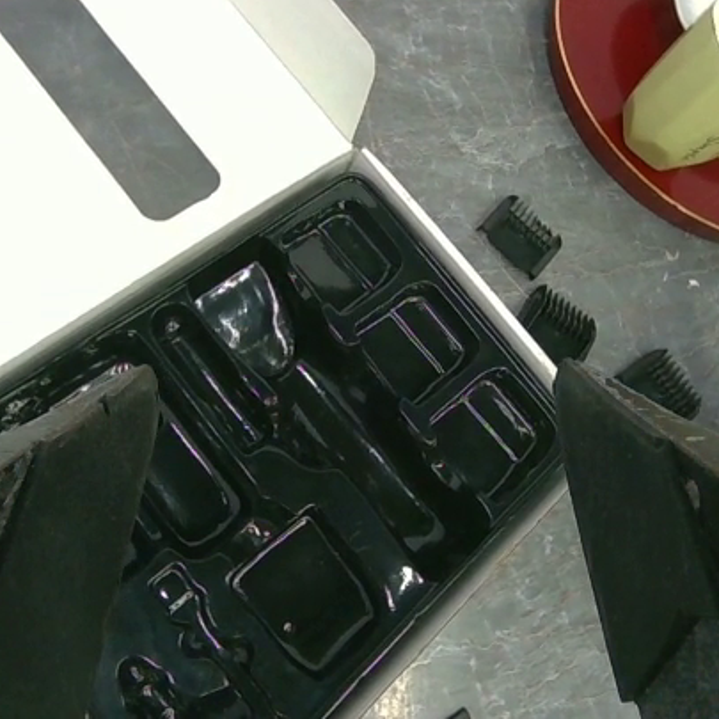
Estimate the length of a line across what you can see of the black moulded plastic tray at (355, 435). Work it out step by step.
True span: about 19.8 cm
Edge pixels: (150, 294), (386, 657)
Apparent span = sqrt((386 - 150)^2 + (657 - 294)^2) = 433 px
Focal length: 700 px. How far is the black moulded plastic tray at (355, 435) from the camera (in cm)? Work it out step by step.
Depth = focal length * true span / apparent span = 700 * 19.8 / 433 = 32.0 cm
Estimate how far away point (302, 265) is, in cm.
36.5
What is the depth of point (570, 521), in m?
0.406
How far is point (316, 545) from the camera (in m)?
0.321
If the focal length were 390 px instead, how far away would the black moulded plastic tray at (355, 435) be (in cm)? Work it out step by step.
Depth = focal length * true span / apparent span = 390 * 19.8 / 433 = 17.8 cm
